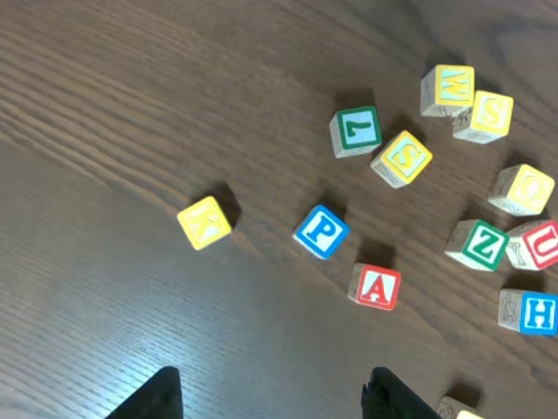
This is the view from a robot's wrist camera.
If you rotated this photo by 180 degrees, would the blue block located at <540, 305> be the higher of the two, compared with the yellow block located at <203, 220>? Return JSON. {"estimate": "yes"}
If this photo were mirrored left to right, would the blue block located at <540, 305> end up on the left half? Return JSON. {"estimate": "yes"}
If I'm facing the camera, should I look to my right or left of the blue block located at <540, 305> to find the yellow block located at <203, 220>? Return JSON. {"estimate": "right"}
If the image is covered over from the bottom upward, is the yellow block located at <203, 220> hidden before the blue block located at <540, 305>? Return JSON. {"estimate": "no"}
